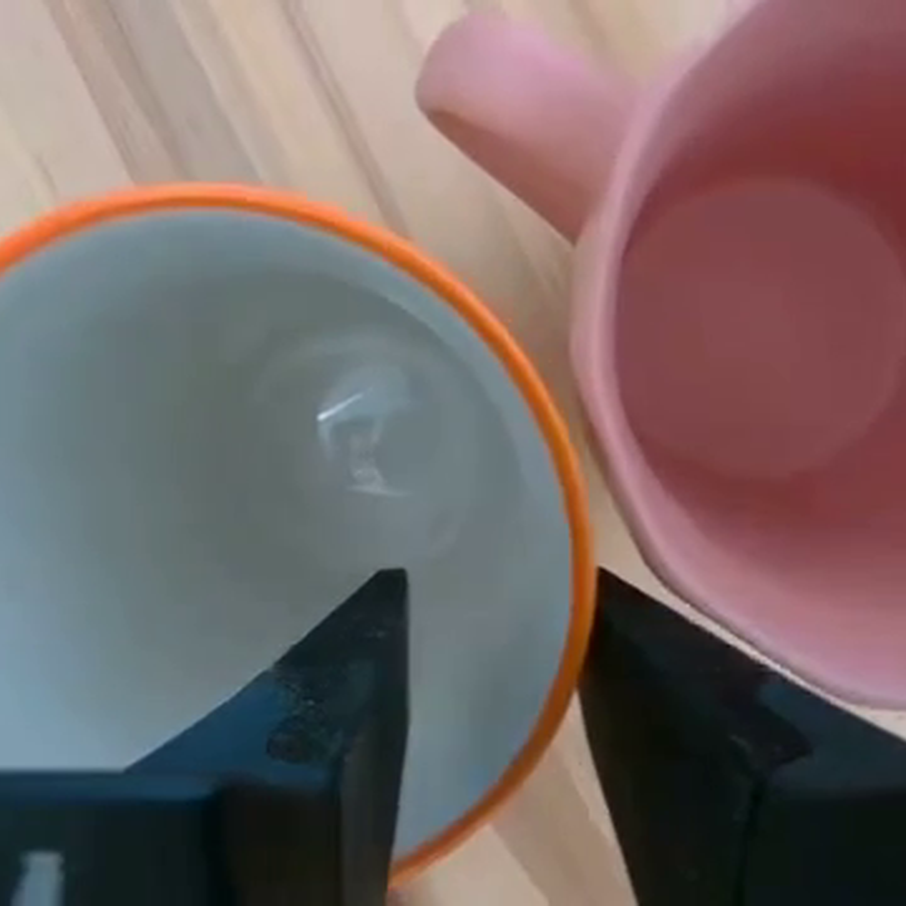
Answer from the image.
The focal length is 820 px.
In this frame rotated by 180 degrees, is the pink mug seen at (894, 212) to the right or left of the handle seen at (519, 101)?
Answer: left
Is a left pan the correct fix for the pink mug seen at (894, 212) being off-centre?
Answer: no
Switching sharp focus from the pink mug seen at (894, 212) to the handle seen at (519, 101), should the focus distance move nearer or farther?
Answer: nearer
